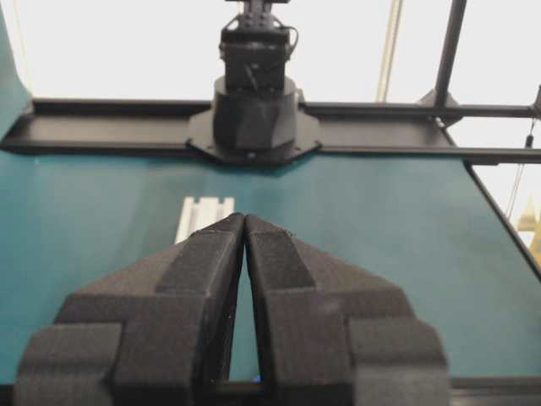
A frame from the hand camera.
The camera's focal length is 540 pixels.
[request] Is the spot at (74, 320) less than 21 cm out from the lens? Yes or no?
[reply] yes
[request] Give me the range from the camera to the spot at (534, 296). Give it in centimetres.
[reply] 54.3 cm
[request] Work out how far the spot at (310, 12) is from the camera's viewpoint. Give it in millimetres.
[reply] 1051 mm
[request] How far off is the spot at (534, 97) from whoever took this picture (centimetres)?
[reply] 104.5 cm
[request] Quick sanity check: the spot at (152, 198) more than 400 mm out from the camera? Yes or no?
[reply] yes
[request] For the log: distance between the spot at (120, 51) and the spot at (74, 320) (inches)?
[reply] 41.7 in
